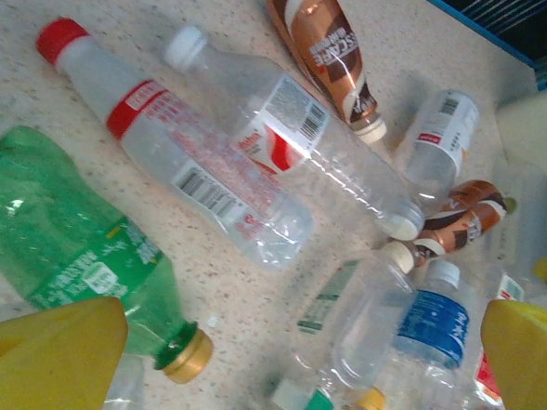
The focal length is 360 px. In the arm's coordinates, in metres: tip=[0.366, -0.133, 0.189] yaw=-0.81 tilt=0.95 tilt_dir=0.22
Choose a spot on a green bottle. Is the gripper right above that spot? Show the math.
Green bottle: pixel (84, 253)
Going straight down, the gripper lands at: (163, 306)
Offset right in the image ≈ -0.042 m
Offset up in the image ≈ 0.024 m
Image right, in the arm's axes = (cos(yaw), sin(yaw)) = (cos(-0.81), sin(-0.81)) = (0.689, -0.724)
Image up, in the arm's axes = (-sin(yaw), cos(yaw)) = (0.724, 0.689)
Move = offset right · image right + offset up · image up = -0.042 · (0.689, -0.724) + 0.024 · (0.724, 0.689) = (-0.012, 0.047) m
Goal = tip + move = (0.366, -0.133) + (-0.012, 0.047) = (0.354, -0.086) m
Distance to move = √((-0.012)² + 0.047²) = 0.049 m
Lined up (within 0.02 m)? 0.049 ≥ 0.02, so no
